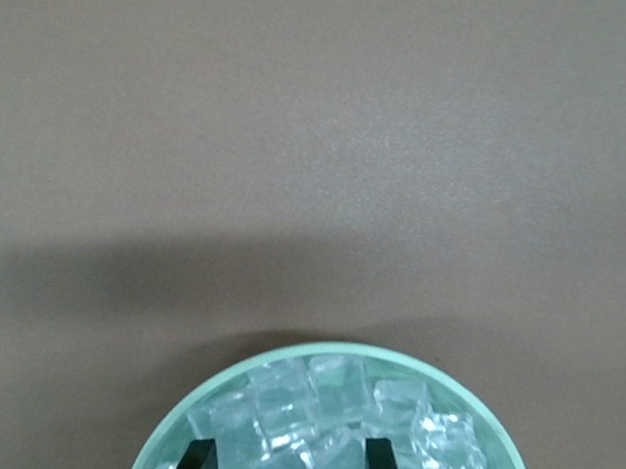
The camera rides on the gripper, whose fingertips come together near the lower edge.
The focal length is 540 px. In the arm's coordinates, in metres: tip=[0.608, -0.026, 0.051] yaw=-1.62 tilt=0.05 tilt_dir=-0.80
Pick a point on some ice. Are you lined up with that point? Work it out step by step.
Ice: pixel (286, 401)
Going straight down, the gripper lands at: (290, 452)
Error right in the image ≈ -0.001 m
Error up in the image ≈ 0.017 m
Image right, in the arm's axes = (cos(yaw), sin(yaw)) = (cos(-1.62), sin(-1.62)) = (-0.049, -0.999)
Image up, in the arm's axes = (-sin(yaw), cos(yaw)) = (0.999, -0.049)
Move = error right × image right + error up × image up = -0.001 × (-0.049, -0.999) + 0.017 × (0.999, -0.049) = (0.017, 0.000) m
Target = tip + move = (0.608, -0.026) + (0.017, 0.000) = (0.625, -0.026) m
Distance to move = √(0.017² + 0.000²) = 0.017 m
Lined up (within 0.02 m)? 0.017 < 0.02, so yes
